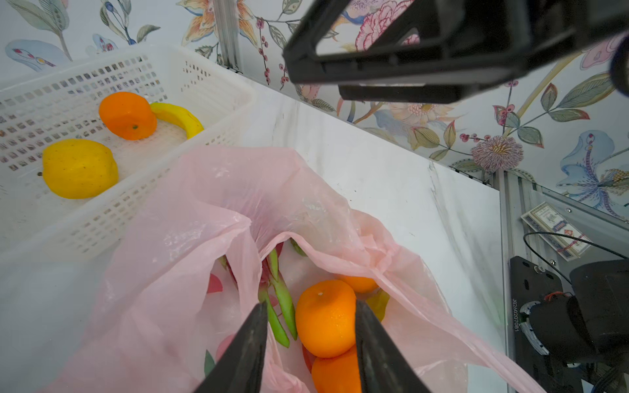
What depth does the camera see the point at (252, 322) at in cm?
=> approximately 8.0 centimetres
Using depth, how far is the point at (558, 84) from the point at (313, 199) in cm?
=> approximately 47.3 centimetres
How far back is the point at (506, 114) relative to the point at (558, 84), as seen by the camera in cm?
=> approximately 5.8 centimetres
